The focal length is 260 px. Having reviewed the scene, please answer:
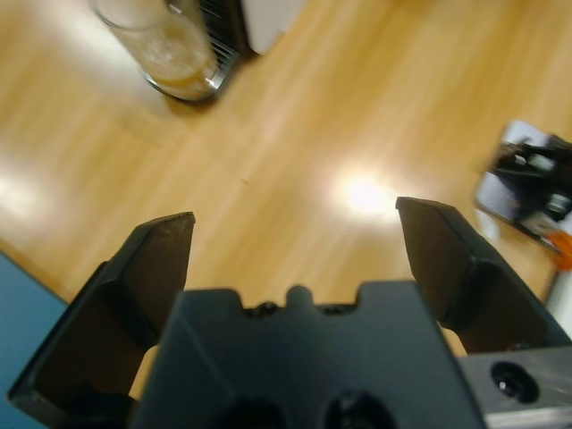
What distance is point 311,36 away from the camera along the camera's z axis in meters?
0.30

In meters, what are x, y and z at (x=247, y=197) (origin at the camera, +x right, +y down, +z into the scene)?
(-0.048, -0.037, 0.281)

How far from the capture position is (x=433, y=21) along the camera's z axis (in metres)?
0.31

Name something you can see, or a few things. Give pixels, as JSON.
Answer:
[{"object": "glass", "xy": [171, 49]}]

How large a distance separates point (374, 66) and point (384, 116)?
0.200 ft

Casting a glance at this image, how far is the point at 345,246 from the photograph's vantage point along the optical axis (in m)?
0.28

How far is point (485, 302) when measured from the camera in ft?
0.24

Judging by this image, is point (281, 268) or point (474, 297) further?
point (281, 268)

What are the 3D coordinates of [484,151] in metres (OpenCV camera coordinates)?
(0.214, -0.089, 0.293)

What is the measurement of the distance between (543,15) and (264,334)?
52.0cm

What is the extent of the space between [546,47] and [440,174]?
229 mm

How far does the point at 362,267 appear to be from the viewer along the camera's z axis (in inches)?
10.81

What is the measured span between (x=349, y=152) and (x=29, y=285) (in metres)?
0.36

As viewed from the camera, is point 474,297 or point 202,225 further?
point 202,225

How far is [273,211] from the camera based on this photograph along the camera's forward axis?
0.28 metres

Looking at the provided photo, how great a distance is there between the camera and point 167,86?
0.25 meters

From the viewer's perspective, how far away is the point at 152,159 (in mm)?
282
